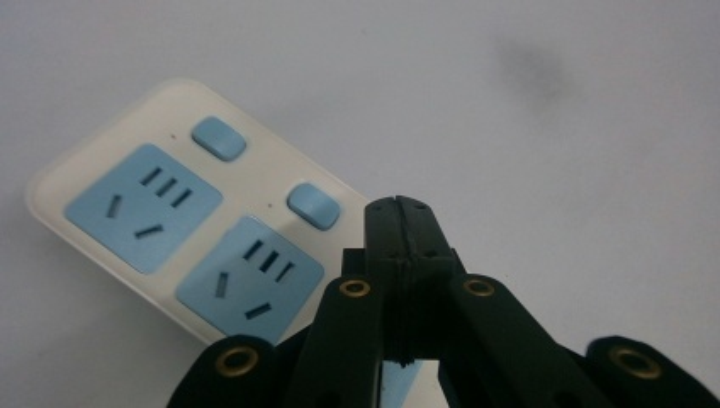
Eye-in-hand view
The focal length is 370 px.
Operator: Camera-to-strip seen at (102, 145) range in centimetres? Roughly is fine.
Robot: about 12 centimetres
Operator: How far off is the spot at (472, 296) from whoever took this picture in centimetres? Roughly is fine.
Robot: about 7 centimetres
Operator: How far is the spot at (642, 235) from me, looking through this camera in centimetres? Roughly is fine.
Robot: about 20 centimetres
Operator: Tell me the distance between the camera and the spot at (484, 21). Give it in centimetres. Roughly is fine.
Robot: about 25 centimetres
Operator: How much distance lies between the spot at (472, 296) and the strip seen at (102, 145), point to point in centimetres? Roughly is fine.
Robot: about 12 centimetres
Operator: Nearer to camera: the spot at (140, 152), or the spot at (493, 164)?
Robot: the spot at (140, 152)
Operator: Report the depth value at the spot at (28, 257). Give it in centimetres. Roughly is fine.
Robot: about 13 centimetres
Operator: Depth of the spot at (294, 19) from the viewer in centimetres? Roughly is fine.
Robot: about 21 centimetres
